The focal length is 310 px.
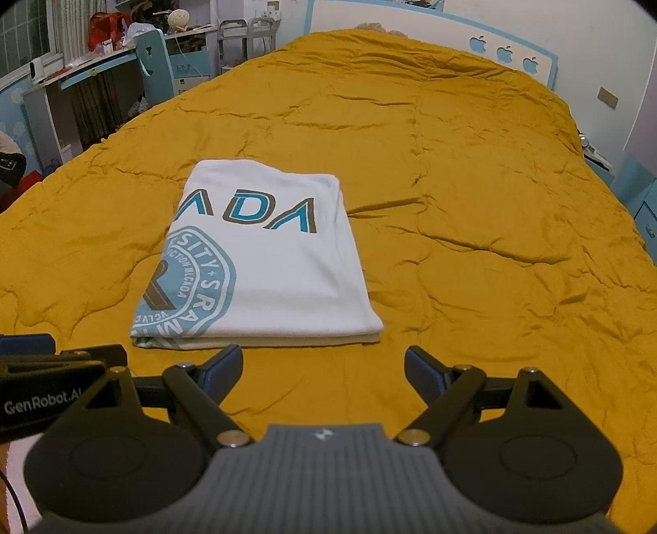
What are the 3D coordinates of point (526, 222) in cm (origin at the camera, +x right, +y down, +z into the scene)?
(41.1, -11.5, 53.8)

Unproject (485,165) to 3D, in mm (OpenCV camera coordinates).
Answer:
(387, -278, 658)

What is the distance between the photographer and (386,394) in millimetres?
309

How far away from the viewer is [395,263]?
445 millimetres

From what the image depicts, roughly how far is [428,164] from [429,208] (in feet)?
0.56

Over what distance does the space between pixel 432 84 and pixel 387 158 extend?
0.98 meters

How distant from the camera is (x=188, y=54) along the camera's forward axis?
1.56m

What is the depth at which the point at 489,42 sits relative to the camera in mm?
1280

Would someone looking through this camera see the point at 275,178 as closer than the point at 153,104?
Yes

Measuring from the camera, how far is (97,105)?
75.40 inches

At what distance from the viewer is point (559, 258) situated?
468 mm

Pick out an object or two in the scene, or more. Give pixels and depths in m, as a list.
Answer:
- blue chair (153, 61): 1.003 m

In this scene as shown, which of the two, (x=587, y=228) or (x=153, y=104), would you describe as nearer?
(x=587, y=228)

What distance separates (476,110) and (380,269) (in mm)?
1074

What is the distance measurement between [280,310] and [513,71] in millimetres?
1888

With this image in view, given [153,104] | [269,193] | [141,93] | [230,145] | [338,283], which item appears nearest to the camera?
[338,283]

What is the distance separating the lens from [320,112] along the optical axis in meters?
0.80

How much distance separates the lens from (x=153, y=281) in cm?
33.1
